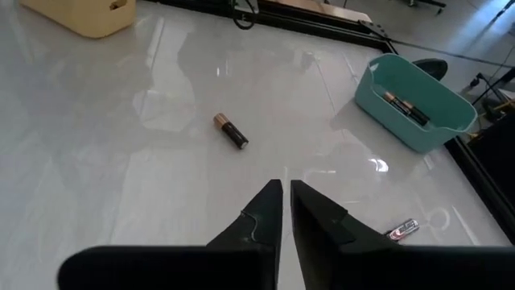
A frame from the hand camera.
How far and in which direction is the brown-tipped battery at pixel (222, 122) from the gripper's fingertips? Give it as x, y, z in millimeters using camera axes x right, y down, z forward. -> (-53, -46, 187)
